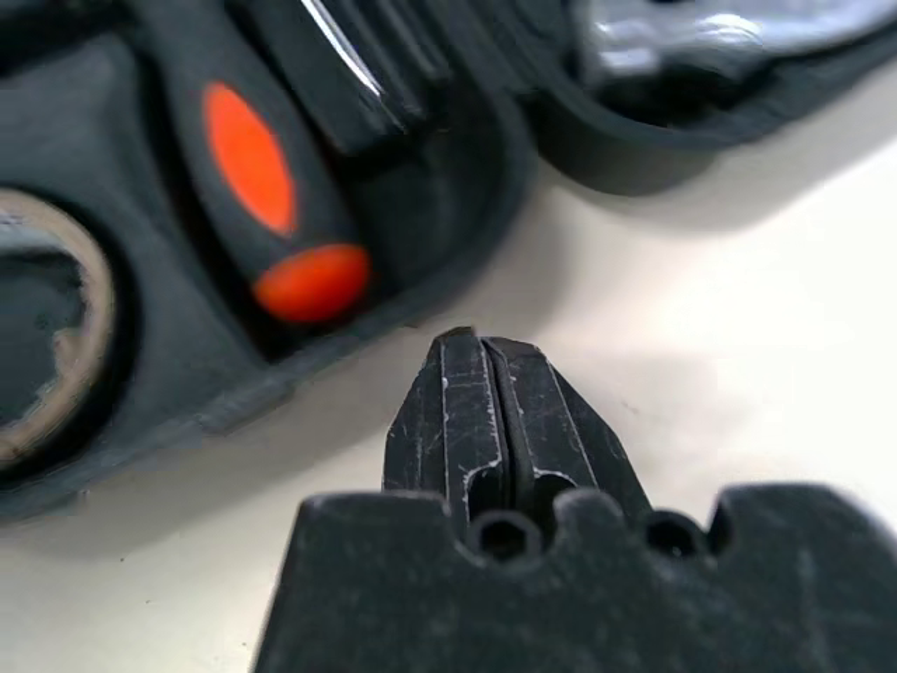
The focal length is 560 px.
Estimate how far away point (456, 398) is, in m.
0.081
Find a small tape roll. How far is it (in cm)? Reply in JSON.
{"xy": [35, 230], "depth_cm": 10.6}
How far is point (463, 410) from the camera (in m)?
0.077
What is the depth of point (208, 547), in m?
0.112
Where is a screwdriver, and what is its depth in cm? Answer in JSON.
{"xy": [266, 189], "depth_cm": 10.7}
